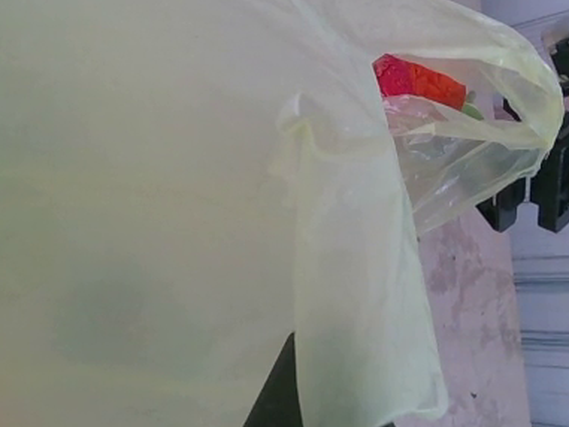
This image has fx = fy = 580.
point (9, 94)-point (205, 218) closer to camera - Point (9, 94).
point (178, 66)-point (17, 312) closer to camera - Point (17, 312).
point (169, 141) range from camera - 302 mm.
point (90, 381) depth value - 272 mm.
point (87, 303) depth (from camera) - 273 mm.
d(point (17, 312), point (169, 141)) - 107 mm.
